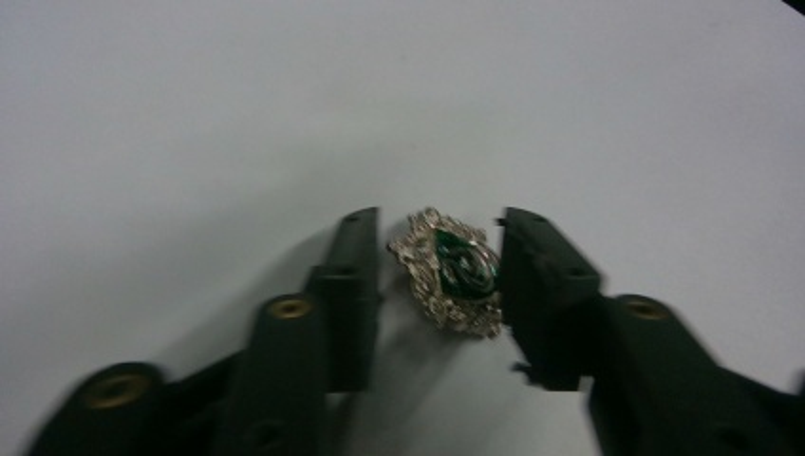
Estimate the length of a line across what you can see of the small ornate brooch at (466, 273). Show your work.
Actual size ≈ 1.5 cm
Edges: (466, 240), (466, 299)
Size in the image = 299 - 240 = 59 px
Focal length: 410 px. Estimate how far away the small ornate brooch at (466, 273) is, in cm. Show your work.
Distance = focal length · actual size / size in the image = 410 · 1.5 / 59 = 10.4 cm
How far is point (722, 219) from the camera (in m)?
0.162
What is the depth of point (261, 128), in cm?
12.9
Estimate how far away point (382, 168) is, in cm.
13.3
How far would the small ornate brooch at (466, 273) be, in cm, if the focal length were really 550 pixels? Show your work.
Distance = focal length · actual size / size in the image = 550 · 1.5 / 59 = 14.0 cm
